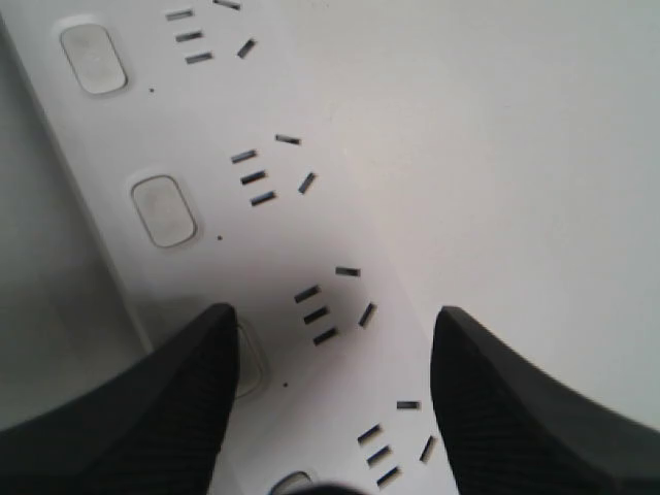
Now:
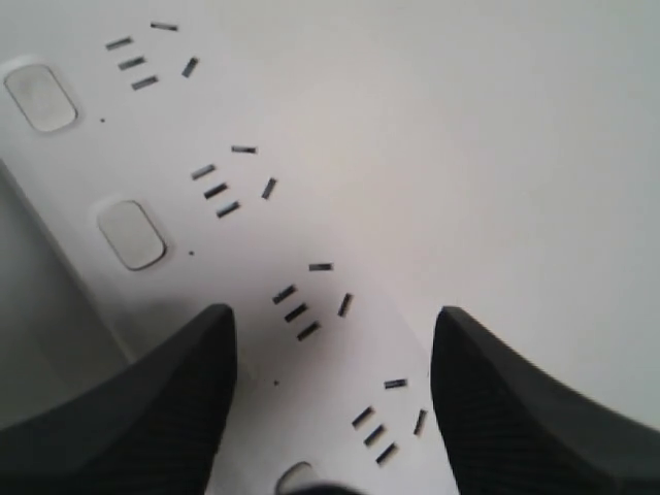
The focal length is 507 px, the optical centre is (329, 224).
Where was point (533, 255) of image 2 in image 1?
[613, 380]
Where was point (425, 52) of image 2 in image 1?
[526, 153]
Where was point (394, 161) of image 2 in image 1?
[484, 269]
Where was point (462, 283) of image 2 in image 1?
hidden
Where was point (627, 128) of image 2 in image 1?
out of view
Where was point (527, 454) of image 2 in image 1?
on the gripper
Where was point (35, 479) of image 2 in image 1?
on the gripper
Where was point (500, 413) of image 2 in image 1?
on the gripper
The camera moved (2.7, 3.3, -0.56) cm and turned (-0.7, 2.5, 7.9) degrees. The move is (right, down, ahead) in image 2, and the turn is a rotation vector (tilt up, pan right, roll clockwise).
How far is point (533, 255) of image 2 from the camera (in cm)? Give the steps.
Same point in image 1: (613, 380)
Lens distortion: small
Corrected for the turn = (613, 380) rotated by (0.7, -2.5, -7.9) degrees = (601, 332)
Shift in y = 332 - 255 = 77 px
Pixels from centre = 332 - 224 = 108 px
Depth = (focal length · move down - pixels from centre · move ahead) / shift = (507 · 3.3 - 108 · (-0.56)) / 77 = (1673.1 - (-60.48)) / 77 = 1733.58 / 77 = 22.5 cm
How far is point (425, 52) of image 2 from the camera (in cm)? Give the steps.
Same point in image 1: (526, 153)
Lens distortion: small
Corrected for the turn = (526, 153) rotated by (0.7, -2.5, -7.9) degrees = (490, 123)
Shift in y = 123 - 52 = 71 px
Pixels from centre = 123 - 224 = -101 px
Depth = (focal length · move down - pixels from centre · move ahead) / shift = (507 · 3.3 - (-101) · (-0.56)) / 71 = (1673.1 - 56.56) / 71 = 1616.54 / 71 = 22.8 cm
